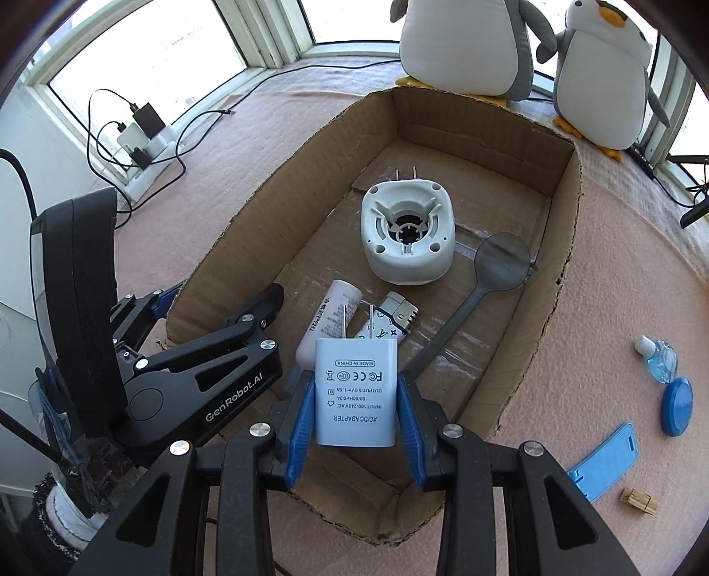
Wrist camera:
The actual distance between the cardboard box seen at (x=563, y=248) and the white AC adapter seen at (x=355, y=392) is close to 12.0 cm.
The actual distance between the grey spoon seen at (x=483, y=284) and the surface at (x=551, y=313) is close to 7.2 cm.
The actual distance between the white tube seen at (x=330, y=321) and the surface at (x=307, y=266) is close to 6.1 cm.
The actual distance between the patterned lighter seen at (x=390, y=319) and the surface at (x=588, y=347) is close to 14.1 cm.
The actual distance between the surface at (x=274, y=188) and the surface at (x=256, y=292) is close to 7.4 cm.
